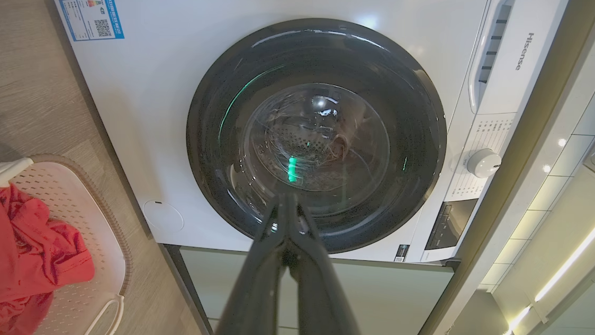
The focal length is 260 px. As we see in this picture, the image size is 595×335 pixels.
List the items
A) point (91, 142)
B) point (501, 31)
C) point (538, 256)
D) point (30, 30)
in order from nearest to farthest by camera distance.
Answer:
point (501, 31) → point (30, 30) → point (91, 142) → point (538, 256)

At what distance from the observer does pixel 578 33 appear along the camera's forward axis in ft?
1.148

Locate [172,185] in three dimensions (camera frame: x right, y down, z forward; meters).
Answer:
(-0.289, 0.041, 0.596)

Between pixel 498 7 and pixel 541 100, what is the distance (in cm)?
17.4

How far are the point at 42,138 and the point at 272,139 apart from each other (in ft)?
1.343

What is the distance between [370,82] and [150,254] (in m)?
0.757

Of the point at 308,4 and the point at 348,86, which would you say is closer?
the point at 308,4

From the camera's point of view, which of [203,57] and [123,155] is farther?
[123,155]

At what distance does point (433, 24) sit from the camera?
364 mm

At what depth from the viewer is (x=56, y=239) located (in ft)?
1.297

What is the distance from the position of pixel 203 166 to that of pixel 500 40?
0.533m

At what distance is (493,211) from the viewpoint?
1.800 ft

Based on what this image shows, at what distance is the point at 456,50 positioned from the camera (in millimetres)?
378

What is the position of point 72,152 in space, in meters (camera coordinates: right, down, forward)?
(-0.445, -0.030, 0.495)

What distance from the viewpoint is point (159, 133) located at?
0.523 metres

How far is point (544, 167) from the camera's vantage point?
44.6cm

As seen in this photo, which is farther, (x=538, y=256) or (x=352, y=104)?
(x=538, y=256)

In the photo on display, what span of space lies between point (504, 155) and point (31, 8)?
86.4cm

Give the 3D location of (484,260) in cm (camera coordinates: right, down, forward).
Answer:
(43.7, 21.7, 59.7)

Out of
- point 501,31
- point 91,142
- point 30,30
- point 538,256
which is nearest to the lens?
point 501,31

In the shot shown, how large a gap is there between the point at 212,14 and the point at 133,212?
0.542 m

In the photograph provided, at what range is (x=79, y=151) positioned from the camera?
1.675 feet

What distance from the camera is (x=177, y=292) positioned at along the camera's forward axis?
0.906 m
